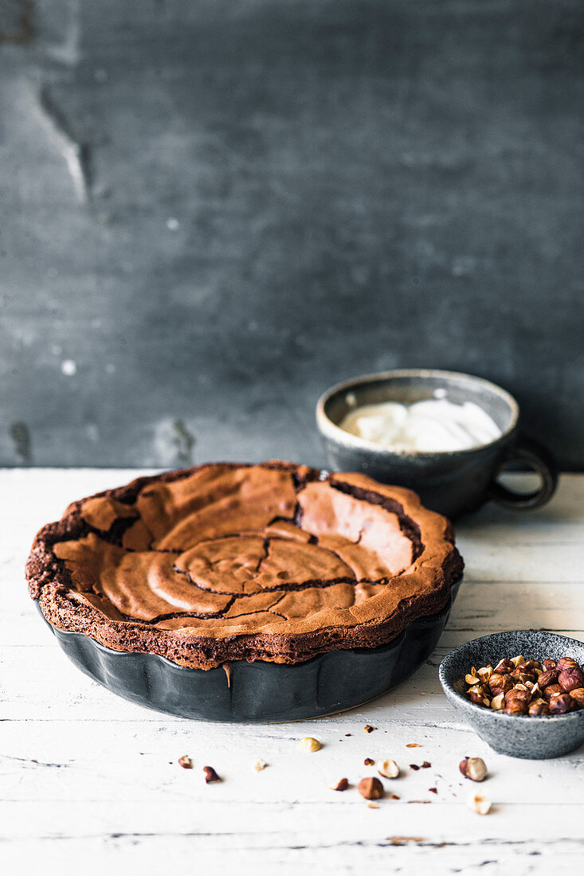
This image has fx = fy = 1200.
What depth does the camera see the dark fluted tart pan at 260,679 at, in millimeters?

596 millimeters

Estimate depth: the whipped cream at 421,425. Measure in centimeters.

82 centimeters

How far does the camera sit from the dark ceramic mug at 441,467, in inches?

30 inches

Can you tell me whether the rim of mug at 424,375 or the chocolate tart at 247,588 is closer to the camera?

the chocolate tart

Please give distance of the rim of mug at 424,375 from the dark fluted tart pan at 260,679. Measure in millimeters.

339 millimeters

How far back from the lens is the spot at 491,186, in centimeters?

86 centimeters

